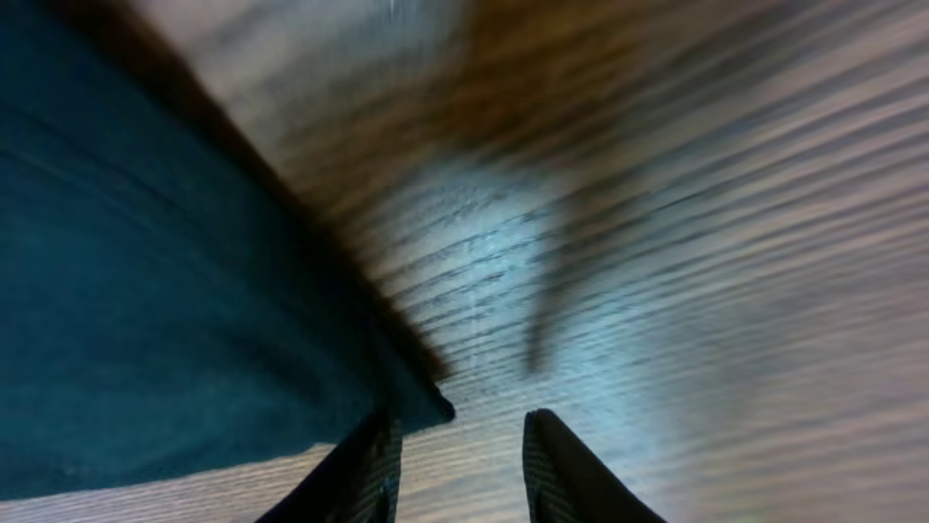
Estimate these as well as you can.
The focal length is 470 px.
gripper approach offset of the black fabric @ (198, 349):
12mm
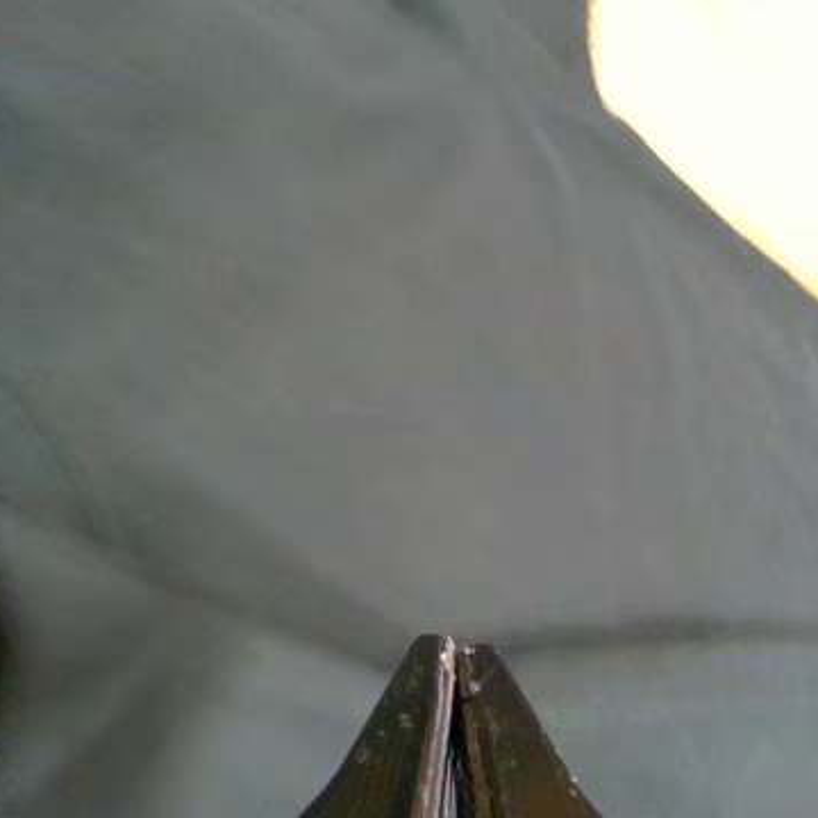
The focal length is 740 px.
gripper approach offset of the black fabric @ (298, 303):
127mm
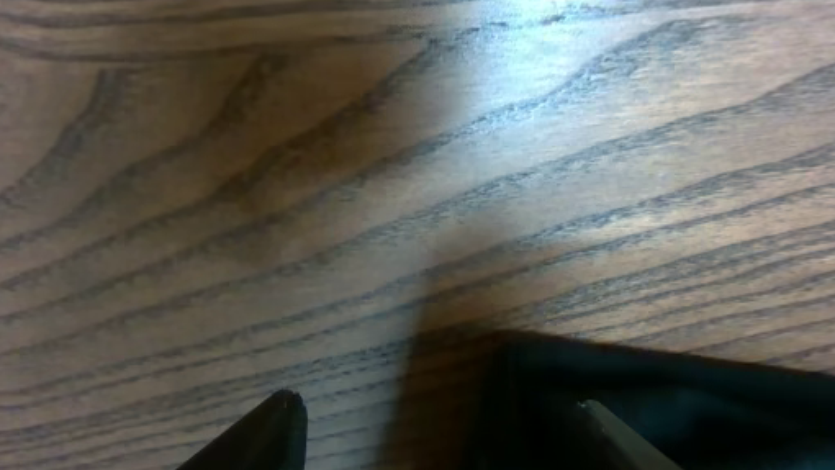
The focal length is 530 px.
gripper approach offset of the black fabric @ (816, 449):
26mm
